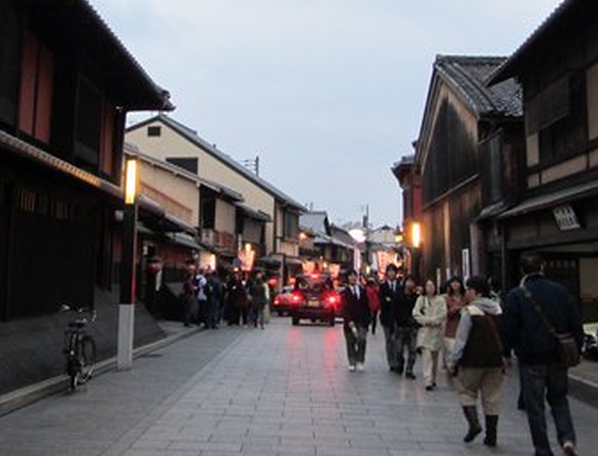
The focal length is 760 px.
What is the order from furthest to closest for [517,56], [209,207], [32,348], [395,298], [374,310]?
[209,207] > [374,310] > [517,56] > [395,298] > [32,348]

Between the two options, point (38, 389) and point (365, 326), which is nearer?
point (38, 389)

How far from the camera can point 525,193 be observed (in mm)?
19005

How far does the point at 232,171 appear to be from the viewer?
56.4 meters

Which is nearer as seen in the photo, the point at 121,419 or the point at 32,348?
the point at 121,419

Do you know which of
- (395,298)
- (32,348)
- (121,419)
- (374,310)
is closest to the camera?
(121,419)

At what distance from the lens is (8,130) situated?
12789mm

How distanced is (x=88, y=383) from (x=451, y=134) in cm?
1833

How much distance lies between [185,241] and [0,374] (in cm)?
2127

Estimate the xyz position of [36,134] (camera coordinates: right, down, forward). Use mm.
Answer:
(-5176, -1842, 14767)

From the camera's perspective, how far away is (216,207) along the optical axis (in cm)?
4621

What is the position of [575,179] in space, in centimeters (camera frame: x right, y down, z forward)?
(573, -104, 1600)

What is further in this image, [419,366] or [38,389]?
[419,366]

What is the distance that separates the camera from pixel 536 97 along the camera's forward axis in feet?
59.4

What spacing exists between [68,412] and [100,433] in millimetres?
1589

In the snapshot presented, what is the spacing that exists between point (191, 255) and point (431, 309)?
23450mm

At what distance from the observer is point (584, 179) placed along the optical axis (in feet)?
51.0

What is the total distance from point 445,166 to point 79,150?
15.9 metres

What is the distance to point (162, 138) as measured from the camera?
53087 millimetres

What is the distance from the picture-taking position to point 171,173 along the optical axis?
44.2m

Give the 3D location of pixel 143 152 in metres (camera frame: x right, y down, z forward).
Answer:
(-10.52, -5.12, 50.94)

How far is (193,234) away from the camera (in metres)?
31.2

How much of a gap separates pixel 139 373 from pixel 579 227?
351 inches
